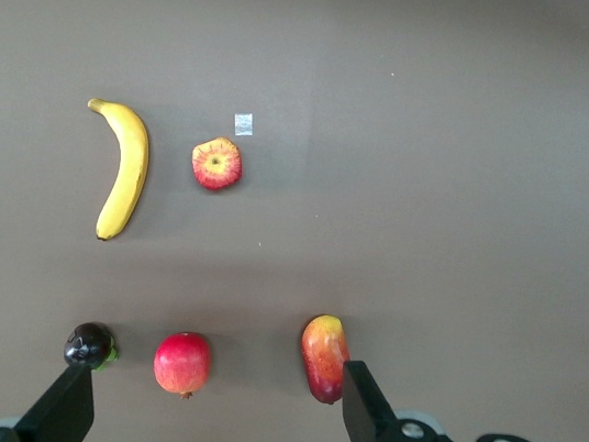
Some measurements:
Input: Suppose a detector swapped the horizontal pixel positions of the apple at (218, 163) and the banana at (123, 169), with x growing rightward. Would the x-value it gives the banana at (123, 169) be too large or too small?
A. too small B. too large
Output: B
Input: Which edge of the image, left or right, is the gripper closer to than the banana at (123, 169) is?
A. left B. right
Output: B
